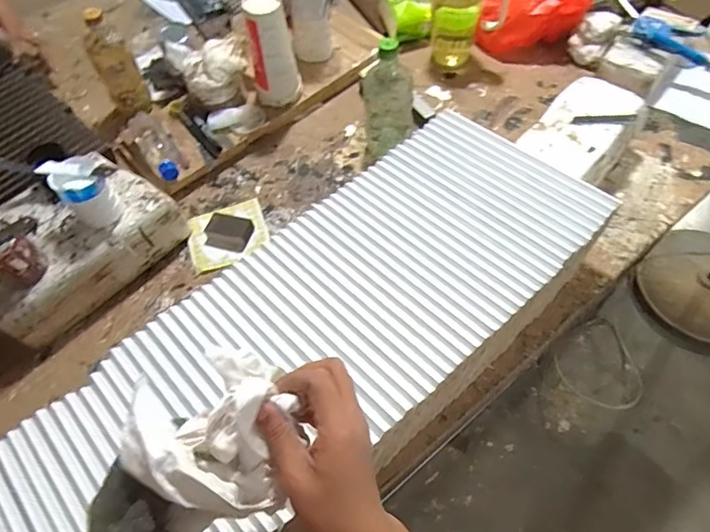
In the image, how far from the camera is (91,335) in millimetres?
666

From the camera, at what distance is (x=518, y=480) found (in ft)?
4.104

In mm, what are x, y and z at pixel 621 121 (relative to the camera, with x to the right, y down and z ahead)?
(385, -209, 709)

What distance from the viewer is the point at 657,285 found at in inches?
57.14

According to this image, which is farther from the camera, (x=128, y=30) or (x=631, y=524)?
(x=631, y=524)

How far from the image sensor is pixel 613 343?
1.394 m

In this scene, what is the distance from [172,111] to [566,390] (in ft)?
3.899

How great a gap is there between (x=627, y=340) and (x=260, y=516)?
126.5 cm

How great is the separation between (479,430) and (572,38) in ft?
3.189

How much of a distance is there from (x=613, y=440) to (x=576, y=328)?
310mm

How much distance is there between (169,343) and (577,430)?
111.9 centimetres

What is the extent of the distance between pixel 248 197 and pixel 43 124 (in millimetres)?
317

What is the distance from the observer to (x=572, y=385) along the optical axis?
4.421ft

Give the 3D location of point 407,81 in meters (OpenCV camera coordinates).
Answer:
(0.079, -0.274, 0.730)

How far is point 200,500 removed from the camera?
34.3cm

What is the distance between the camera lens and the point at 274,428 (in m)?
0.335

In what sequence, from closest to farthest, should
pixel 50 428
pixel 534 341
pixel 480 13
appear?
pixel 50 428
pixel 534 341
pixel 480 13

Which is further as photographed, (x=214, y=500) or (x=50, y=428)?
(x=50, y=428)

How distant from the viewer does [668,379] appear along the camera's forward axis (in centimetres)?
137.7

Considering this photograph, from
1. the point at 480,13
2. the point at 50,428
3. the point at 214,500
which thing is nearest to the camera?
the point at 214,500

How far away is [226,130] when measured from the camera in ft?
2.647

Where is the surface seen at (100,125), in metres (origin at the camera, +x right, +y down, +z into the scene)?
(-0.420, -0.231, 0.810)

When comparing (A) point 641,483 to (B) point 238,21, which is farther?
(A) point 641,483
